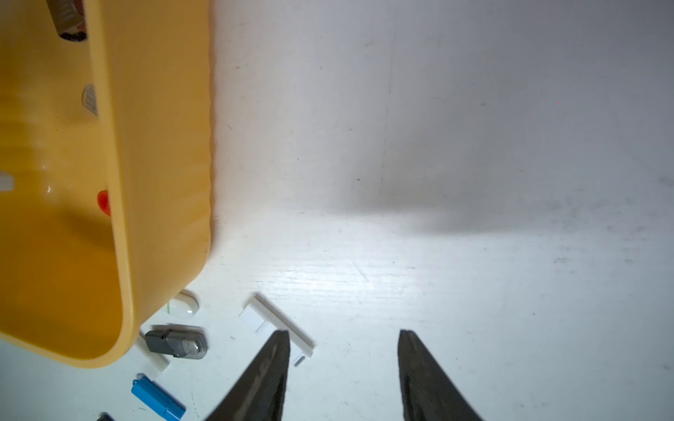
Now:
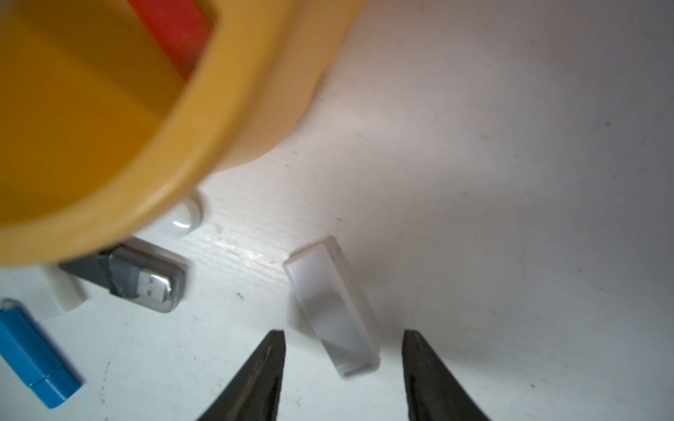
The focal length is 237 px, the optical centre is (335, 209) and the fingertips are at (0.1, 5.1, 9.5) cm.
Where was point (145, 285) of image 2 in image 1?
[187, 347]
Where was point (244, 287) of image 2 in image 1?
[232, 332]
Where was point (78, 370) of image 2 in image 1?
[180, 402]
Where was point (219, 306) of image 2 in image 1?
[226, 346]
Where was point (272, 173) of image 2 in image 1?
[217, 270]
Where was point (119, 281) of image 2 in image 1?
[175, 349]
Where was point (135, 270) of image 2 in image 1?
[179, 341]
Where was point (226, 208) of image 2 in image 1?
[206, 295]
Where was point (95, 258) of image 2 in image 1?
[161, 341]
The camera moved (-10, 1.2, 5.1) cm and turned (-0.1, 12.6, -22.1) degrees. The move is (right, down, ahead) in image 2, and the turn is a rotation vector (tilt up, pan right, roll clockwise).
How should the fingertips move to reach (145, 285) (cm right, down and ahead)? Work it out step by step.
Same point in image 1: (187, 347)
Lens distortion: small
With the camera's turn undone = (187, 347) rotated by (0.1, -12.6, 22.1) degrees = (48, 285)
Disparity in x = 48 - 145 = -97 px
Pixels from centre = 48 - 335 = -287 px
Depth = (focal length * move right - pixels from centre * move ahead) / disparity = (237 * (-10) - (-287) * 5.1) / (-97) = (-2370 - (-1463.7)) / (-97) = -906.3 / (-97) = 9.3 cm
Right of the camera ~ -7.5 cm
Down from the camera ~ 2.8 cm
From the fingertips = (right, down, depth) - fingertips = (-7.5, 2.8, 9.3) - (0.1, 5.1, 9.5) = (-7.6, -2.3, -0.2) cm
Between the fingers? no
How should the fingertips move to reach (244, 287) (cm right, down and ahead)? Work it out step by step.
Same point in image 1: (232, 332)
Lens distortion: small
With the camera's turn undone = (232, 332) rotated by (0.1, -12.6, 22.1) degrees = (116, 285)
Disparity in x = 116 - 244 = -128 px
Pixels from centre = 116 - 335 = -219 px
Depth = (focal length * move right - pixels from centre * move ahead) / disparity = (237 * (-10) - (-219) * 5.1) / (-128) = (-2370 - (-1116.9)) / (-128) = -1253.1 / (-128) = 9.8 cm
Right of the camera ~ -3.8 cm
Down from the camera ~ 3.0 cm
From the fingertips = (right, down, depth) - fingertips = (-3.8, 3.0, 9.8) - (0.1, 5.1, 9.5) = (-3.9, -2.1, 0.3) cm
Between the fingers? maybe
